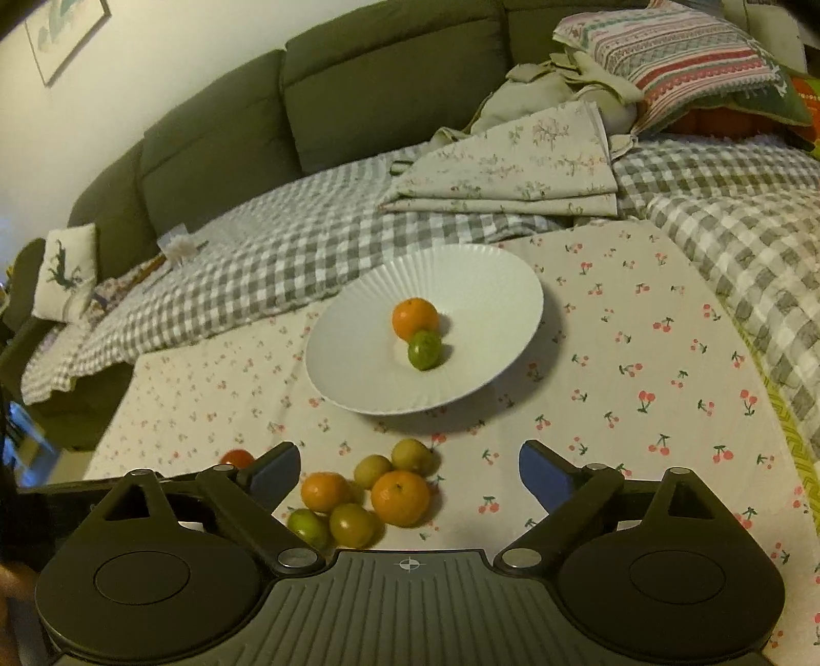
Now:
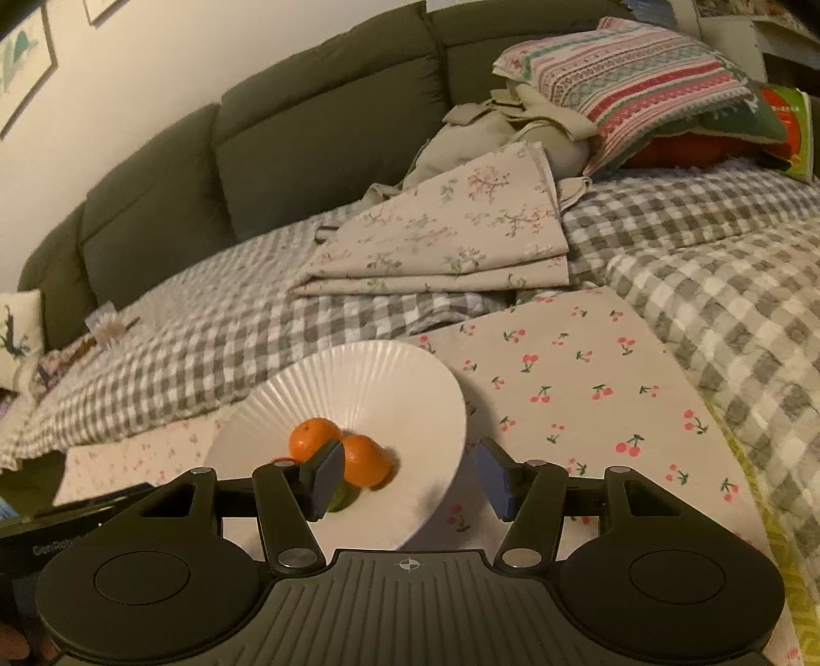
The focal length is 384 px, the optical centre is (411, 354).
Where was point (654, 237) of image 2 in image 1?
[687, 188]
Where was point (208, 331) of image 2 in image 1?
[298, 240]
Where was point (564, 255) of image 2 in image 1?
[614, 193]
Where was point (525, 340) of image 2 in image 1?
[582, 252]
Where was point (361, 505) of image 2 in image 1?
[454, 363]
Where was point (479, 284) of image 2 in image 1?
[545, 209]
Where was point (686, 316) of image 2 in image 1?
[706, 241]
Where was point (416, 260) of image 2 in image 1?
[492, 187]
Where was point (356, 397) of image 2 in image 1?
[446, 286]
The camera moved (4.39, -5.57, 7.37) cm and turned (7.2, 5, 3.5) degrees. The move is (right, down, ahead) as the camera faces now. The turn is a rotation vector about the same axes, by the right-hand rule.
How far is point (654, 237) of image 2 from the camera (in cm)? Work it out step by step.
In image 1: (687, 188)
Lens distortion: too large to triangulate
Estimated depth ≈ 32.8 cm
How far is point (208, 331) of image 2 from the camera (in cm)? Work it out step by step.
In image 1: (298, 240)
Lens distortion: too large to triangulate
Estimated depth ≈ 43.6 cm
